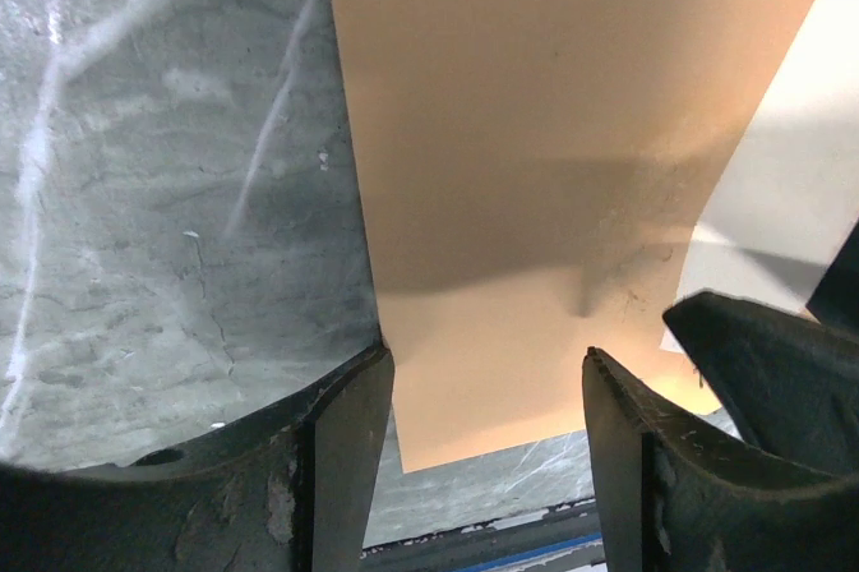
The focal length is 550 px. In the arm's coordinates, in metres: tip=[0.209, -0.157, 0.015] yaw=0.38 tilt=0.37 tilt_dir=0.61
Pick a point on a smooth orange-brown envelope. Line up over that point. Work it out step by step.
Smooth orange-brown envelope: at (517, 173)
Spot straight below the gripper: (474, 330)
Offset right in the image: about 0.012 m
Offset up in the image: about 0.051 m
Image right, in the arm's axes = (cos(yaw), sin(yaw)) = (cos(0.38), sin(0.38)) = (0.929, 0.371)
Image up, in the arm's axes = (-sin(yaw), cos(yaw)) = (-0.371, 0.929)
Move = offset right * image right + offset up * image up = 0.012 * (0.929, 0.371) + 0.051 * (-0.371, 0.929) = (-0.008, 0.052) m
Goal = tip + move = (0.209, -0.157) + (-0.008, 0.052) = (0.201, -0.105) m
Length of the move = sqrt((-0.008)^2 + 0.052^2) = 0.053 m
Lined up before the move (within 0.02 m)? 0.053 >= 0.02, so no
